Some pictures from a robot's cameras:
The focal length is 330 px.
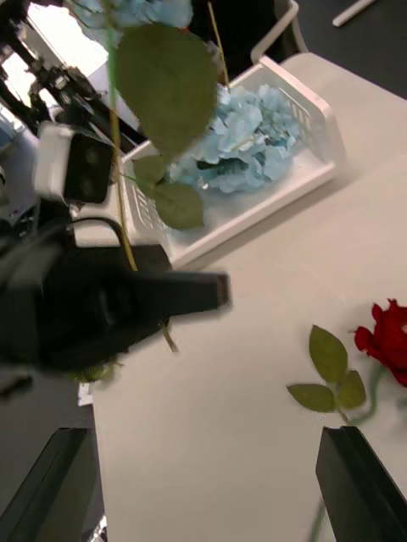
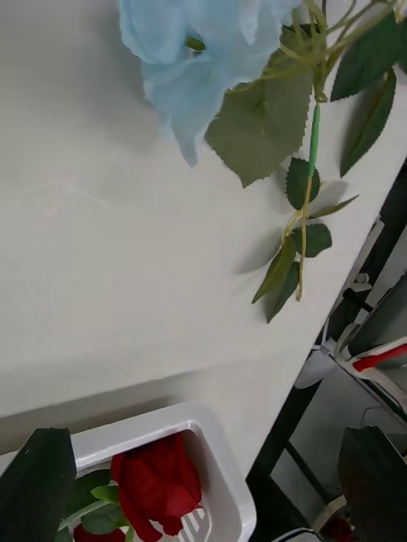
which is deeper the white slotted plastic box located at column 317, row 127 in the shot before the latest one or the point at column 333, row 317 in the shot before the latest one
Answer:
The white slotted plastic box located at column 317, row 127 in the shot before the latest one
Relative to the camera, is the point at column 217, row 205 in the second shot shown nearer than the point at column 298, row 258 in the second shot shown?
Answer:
Yes
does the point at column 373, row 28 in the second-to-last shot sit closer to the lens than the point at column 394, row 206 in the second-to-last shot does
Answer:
No
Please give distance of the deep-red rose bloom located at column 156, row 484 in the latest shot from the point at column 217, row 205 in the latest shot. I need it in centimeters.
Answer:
22.0 centimeters
